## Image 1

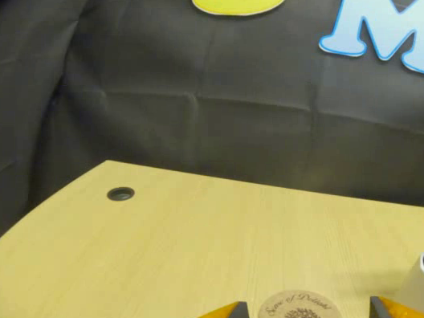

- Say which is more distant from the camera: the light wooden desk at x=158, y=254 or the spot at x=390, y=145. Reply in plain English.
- The spot at x=390, y=145.
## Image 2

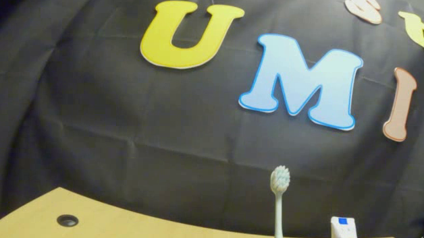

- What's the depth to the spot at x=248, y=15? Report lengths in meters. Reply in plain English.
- Roughly 0.728 m.
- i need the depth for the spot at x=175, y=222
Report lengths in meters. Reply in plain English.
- 0.504 m or so.
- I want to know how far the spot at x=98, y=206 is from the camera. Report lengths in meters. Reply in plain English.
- Approximately 0.479 m.
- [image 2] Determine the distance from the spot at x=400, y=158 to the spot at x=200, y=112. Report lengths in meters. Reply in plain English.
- Looks like 0.803 m.
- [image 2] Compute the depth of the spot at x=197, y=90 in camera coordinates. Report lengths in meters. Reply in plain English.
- Around 0.703 m.
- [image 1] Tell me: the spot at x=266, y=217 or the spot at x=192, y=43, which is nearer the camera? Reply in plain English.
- The spot at x=266, y=217, by the look of it.
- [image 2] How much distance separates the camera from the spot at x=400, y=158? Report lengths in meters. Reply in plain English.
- The depth is 0.604 m.
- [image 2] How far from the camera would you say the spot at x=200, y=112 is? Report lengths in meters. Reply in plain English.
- It's about 0.693 m away.
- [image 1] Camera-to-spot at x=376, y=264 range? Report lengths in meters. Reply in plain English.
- Its depth is about 0.284 m.
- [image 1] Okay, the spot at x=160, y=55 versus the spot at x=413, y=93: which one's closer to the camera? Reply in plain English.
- That would be the spot at x=413, y=93.
